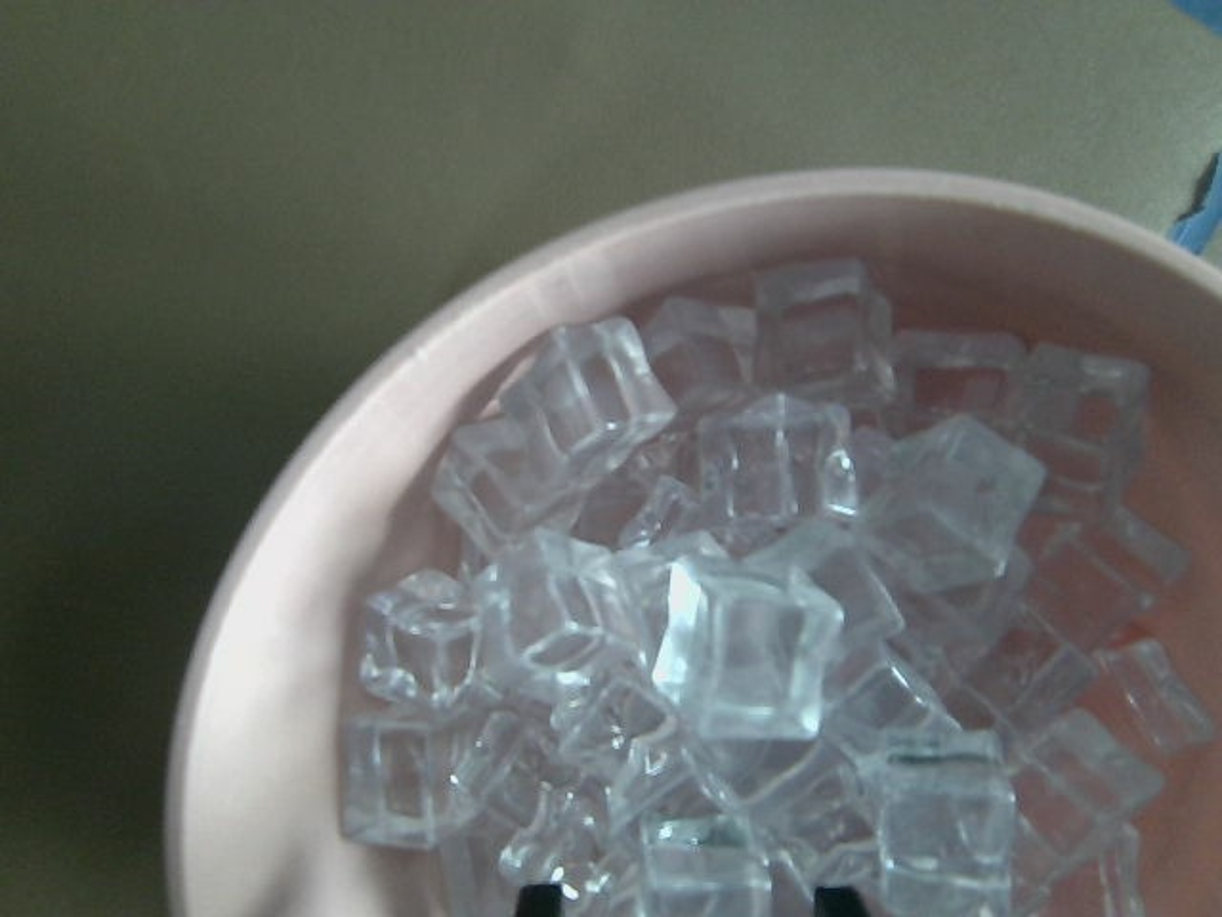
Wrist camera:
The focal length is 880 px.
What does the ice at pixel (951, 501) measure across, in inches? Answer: 1.0
